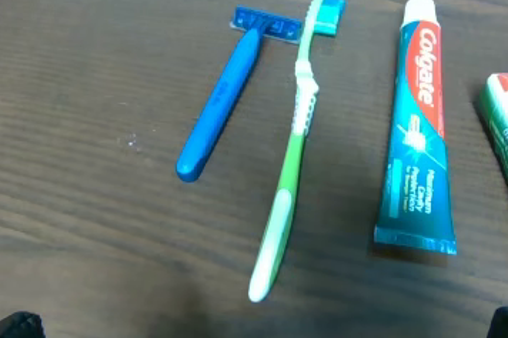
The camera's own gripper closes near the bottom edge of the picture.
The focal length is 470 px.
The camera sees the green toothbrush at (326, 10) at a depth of 27 cm.
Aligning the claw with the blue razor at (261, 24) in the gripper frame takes 0 cm right and 3 cm up.
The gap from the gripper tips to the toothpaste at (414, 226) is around 12 cm.
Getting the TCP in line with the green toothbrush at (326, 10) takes 4 cm right and 4 cm up.
